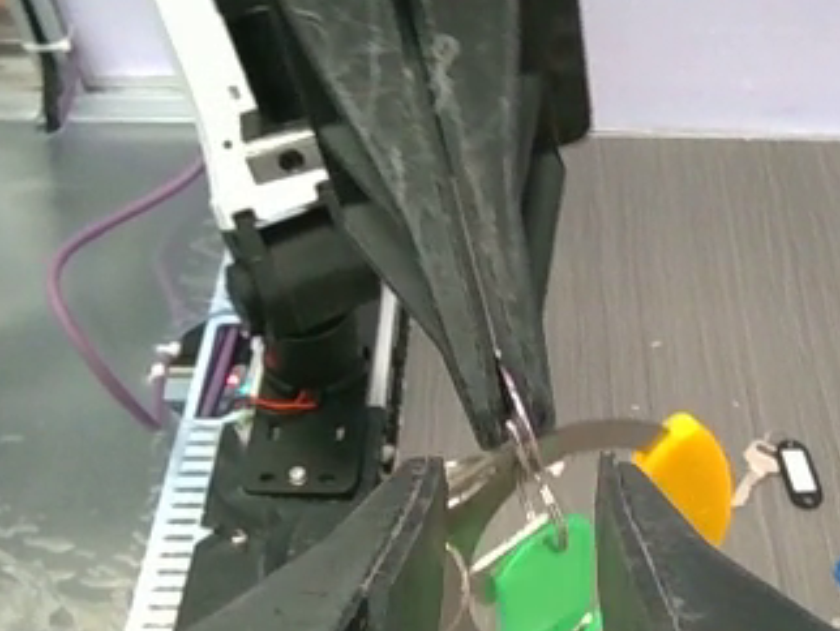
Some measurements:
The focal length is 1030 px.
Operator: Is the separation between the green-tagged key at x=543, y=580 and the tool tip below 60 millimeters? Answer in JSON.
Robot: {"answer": true}
